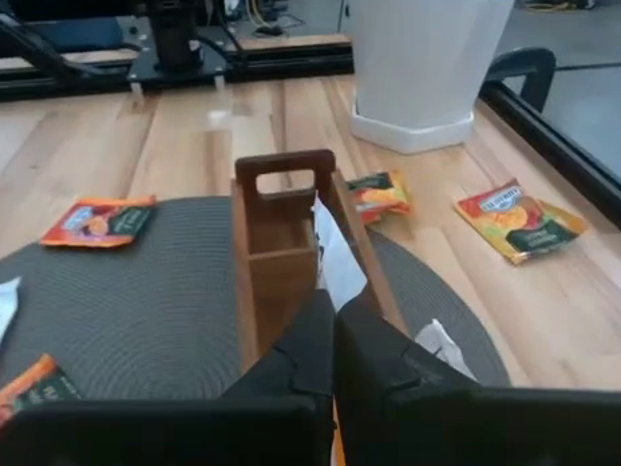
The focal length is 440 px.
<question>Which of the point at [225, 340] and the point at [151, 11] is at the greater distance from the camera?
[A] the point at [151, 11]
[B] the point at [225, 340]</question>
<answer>[A]</answer>
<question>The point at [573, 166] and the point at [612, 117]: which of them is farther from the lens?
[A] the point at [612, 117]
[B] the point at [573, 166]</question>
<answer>[A]</answer>
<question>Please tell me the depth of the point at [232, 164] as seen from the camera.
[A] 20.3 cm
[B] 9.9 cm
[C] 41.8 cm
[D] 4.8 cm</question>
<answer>[C]</answer>
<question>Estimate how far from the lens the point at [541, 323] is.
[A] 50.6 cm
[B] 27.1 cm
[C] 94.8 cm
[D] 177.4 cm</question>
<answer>[B]</answer>
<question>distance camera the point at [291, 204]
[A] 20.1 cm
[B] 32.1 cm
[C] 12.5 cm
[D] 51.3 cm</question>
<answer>[B]</answer>
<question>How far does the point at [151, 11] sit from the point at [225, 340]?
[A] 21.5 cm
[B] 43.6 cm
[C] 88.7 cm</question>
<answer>[B]</answer>
